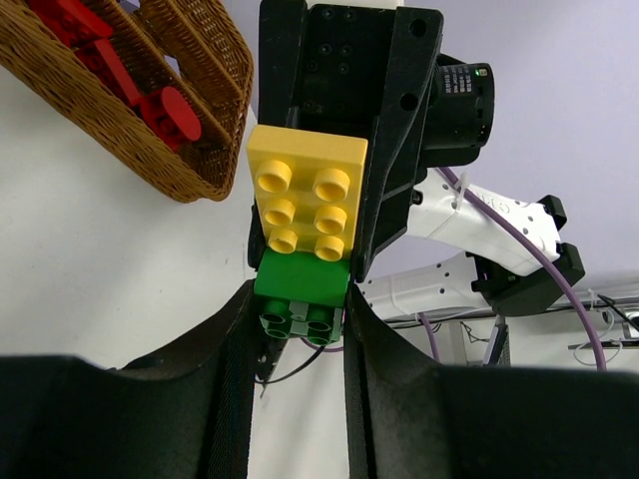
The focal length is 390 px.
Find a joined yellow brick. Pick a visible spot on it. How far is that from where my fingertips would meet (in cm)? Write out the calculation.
Where the fingertips would meet: pixel (302, 288), depth ≈ 14.9 cm
Joined yellow brick: pixel (307, 174), depth ≈ 10.4 cm
Ahead = object depth − fingertip depth = 10.4 − 14.9 = -4.5 cm
Right of the fingertips ≈ 0.3 cm
Down from the fingertips ≈ -3.6 cm
Distance = √(ahead² + right² + down²) = √((-4.5)² + 0.3² + (-3.6)²) = 5.8 cm
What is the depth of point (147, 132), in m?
0.372
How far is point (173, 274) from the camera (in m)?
0.459
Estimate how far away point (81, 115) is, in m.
0.360
